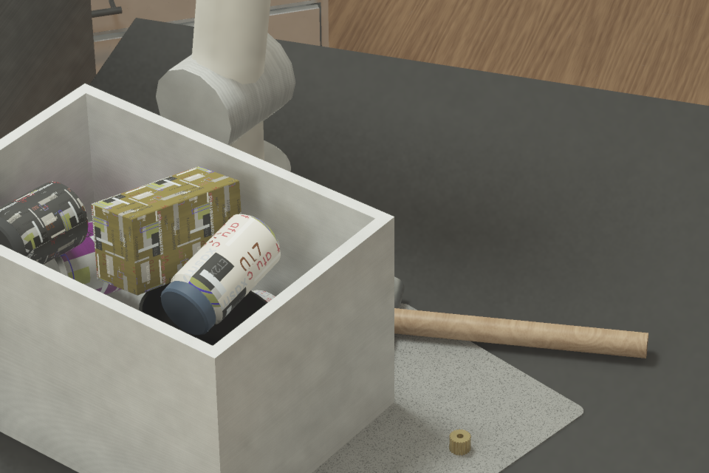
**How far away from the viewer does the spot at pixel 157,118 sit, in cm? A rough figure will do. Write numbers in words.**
Two hundred seventy-three centimetres.

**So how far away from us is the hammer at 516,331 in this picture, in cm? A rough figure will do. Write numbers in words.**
Two hundred seventy-eight centimetres.

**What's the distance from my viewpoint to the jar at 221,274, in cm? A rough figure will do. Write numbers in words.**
Two hundred fifty-seven centimetres.

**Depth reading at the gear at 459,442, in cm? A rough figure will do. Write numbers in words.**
Two hundred sixty-five centimetres.

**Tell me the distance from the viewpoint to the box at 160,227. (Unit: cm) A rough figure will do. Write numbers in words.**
Two hundred fifty-nine centimetres.

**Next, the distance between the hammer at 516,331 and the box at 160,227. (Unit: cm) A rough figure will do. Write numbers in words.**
Forty centimetres.

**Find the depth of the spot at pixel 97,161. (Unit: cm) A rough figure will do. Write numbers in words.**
Two hundred eighty-one centimetres.

